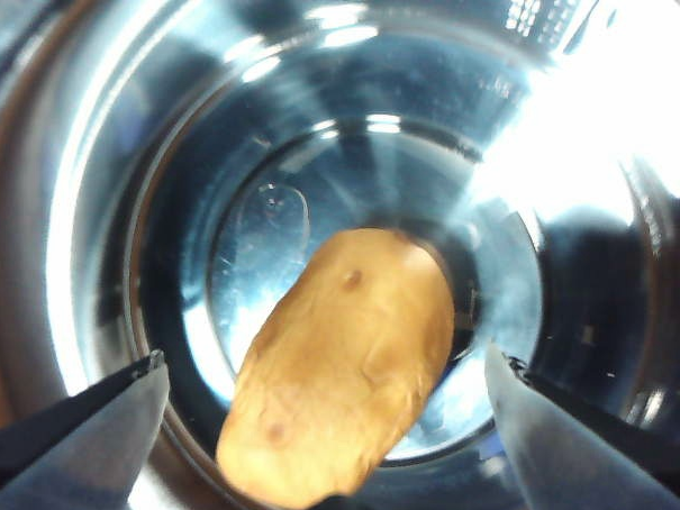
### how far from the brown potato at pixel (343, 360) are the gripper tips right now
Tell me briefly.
Measured from the fingertips, the brown potato at pixel (343, 360) is 0.4 centimeters away.

